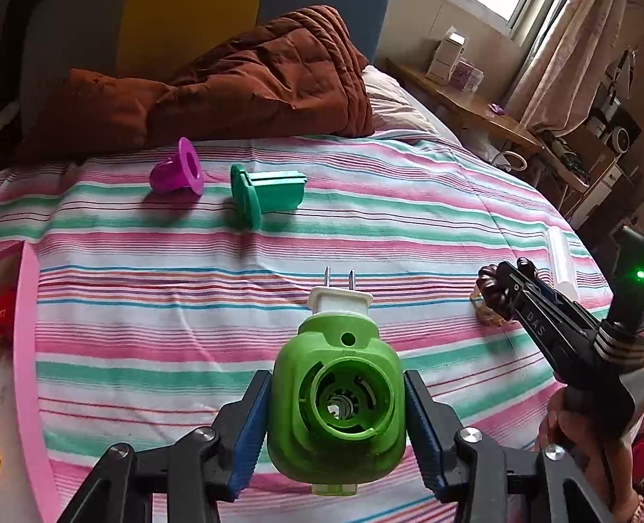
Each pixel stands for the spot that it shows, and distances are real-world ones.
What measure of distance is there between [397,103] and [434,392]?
1.730 feet

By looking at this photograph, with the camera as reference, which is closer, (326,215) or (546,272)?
(326,215)

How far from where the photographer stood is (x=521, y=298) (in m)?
0.175

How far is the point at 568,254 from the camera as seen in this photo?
35.2cm

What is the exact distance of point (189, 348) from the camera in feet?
0.556

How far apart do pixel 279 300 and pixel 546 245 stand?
0.430 metres

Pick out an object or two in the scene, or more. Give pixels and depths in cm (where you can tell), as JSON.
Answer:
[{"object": "teal flanged block", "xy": [267, 194], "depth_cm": 24.7}, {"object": "purple flanged ring", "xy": [179, 170]}, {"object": "brown quilt", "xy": [245, 87], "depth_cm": 30.5}, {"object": "striped bedspread", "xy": [245, 297], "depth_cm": 20.6}, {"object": "pink-edged tray", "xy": [25, 346]}]

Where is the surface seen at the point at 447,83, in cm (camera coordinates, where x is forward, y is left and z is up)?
(94.6, -46.6, 70.5)

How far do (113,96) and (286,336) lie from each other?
1.045ft

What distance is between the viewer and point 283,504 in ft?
0.400

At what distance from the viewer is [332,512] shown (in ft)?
0.405

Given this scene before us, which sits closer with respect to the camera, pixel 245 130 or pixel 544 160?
pixel 245 130

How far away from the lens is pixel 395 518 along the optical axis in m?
0.124

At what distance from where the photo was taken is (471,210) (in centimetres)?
37.2

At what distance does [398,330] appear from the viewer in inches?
8.74

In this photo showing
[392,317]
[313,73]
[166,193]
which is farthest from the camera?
[313,73]

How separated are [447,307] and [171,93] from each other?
0.376 metres

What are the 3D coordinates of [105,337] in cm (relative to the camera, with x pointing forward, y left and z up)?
(15.6, 14.3, -4.5)
